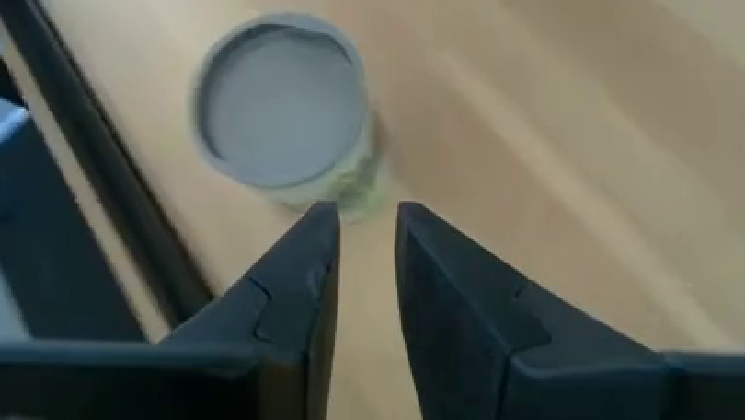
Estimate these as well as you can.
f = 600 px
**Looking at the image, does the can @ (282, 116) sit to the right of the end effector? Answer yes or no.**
No.

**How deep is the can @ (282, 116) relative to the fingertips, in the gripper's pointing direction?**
It's 103 millimetres.

